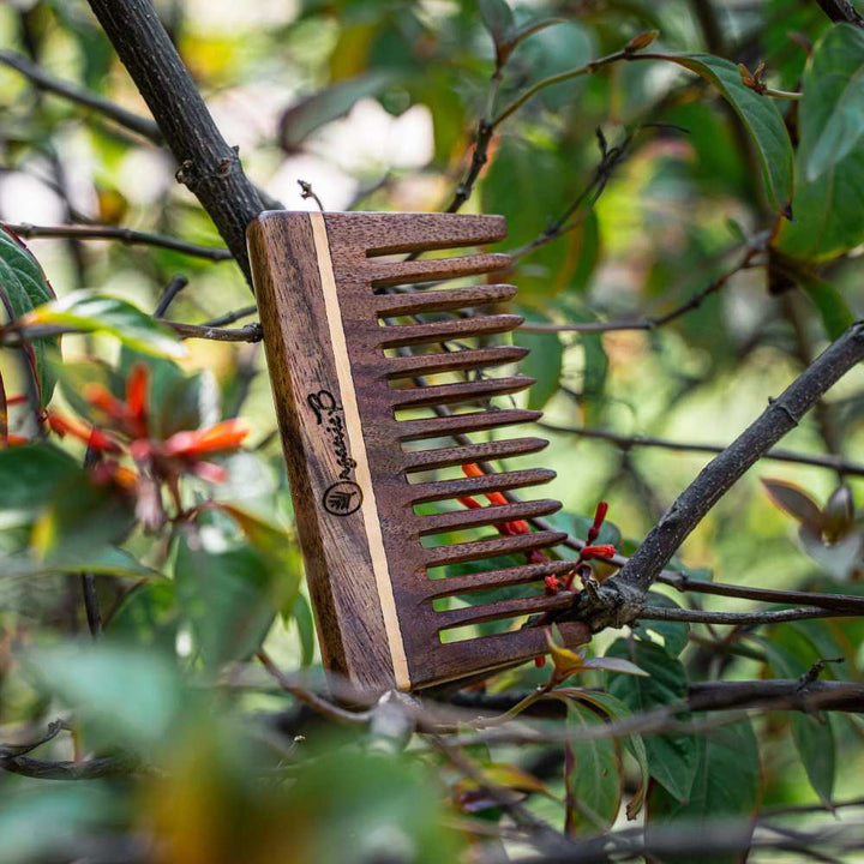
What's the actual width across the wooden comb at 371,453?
approx. 2.1 inches
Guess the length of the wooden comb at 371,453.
approx. 4.0 inches
